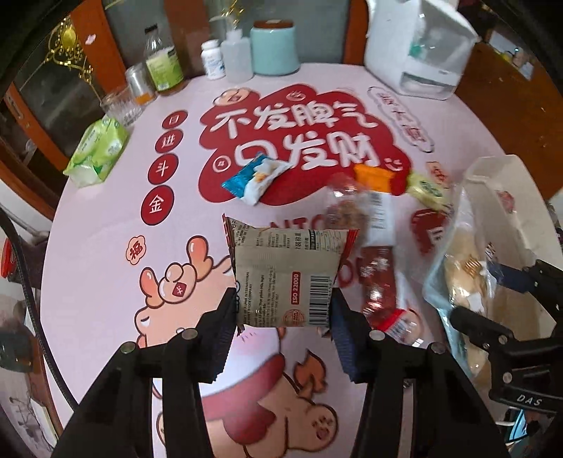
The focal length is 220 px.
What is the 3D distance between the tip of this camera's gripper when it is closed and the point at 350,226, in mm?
115

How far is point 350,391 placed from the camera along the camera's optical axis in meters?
0.169

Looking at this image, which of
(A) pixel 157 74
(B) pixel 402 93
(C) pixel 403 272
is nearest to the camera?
(C) pixel 403 272

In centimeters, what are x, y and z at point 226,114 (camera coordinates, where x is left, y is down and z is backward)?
(9.3, -21.8, -32.6)

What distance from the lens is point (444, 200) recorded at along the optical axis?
0.234m

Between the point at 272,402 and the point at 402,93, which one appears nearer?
the point at 272,402

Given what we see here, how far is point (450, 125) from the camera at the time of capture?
336 millimetres

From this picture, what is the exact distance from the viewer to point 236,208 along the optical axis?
9.85 inches

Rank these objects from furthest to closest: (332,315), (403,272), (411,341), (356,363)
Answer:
(403,272) → (411,341) → (332,315) → (356,363)

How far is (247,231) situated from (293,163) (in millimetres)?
194

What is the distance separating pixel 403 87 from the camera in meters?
0.346

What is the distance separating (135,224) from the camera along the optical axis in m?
0.246

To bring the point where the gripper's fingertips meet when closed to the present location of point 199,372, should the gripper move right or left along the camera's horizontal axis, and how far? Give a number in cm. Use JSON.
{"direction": "left", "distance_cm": 2.7}

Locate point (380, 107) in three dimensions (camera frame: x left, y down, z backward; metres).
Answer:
(-0.200, -0.259, -0.338)

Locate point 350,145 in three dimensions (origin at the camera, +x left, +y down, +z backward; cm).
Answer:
(-10.6, -14.0, -29.0)

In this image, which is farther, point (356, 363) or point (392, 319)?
point (392, 319)

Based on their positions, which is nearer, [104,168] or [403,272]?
[403,272]

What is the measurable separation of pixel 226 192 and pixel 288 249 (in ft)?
0.588

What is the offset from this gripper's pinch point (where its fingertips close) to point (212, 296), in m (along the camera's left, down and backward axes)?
(0.070, 0.024, -0.080)

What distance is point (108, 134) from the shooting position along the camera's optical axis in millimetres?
278

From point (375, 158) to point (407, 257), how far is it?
0.152 meters

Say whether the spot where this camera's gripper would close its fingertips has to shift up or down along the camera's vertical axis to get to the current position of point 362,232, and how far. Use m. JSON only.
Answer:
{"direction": "up", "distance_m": 0.041}

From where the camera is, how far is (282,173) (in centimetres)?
26.8

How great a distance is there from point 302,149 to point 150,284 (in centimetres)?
26.4

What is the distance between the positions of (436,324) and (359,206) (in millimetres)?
168

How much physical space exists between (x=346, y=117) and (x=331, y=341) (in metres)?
0.341

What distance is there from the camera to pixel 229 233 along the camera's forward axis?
0.113m
